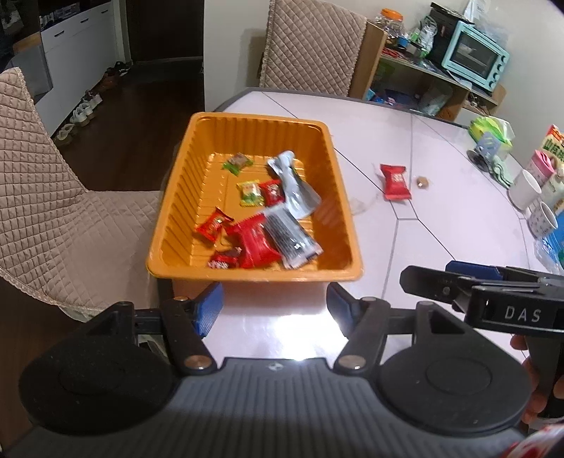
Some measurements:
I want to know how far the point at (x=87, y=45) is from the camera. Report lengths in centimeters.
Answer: Maybe 148.1 cm.
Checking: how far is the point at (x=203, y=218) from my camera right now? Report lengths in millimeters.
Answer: Close to 348 mm.
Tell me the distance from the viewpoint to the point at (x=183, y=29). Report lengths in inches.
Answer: The depth is 82.0 in.
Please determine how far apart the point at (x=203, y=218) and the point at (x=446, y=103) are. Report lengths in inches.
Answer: Looks like 58.2 in.
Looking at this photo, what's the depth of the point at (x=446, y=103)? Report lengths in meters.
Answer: Looks like 1.131 m.
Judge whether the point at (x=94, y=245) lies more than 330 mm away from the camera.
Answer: yes
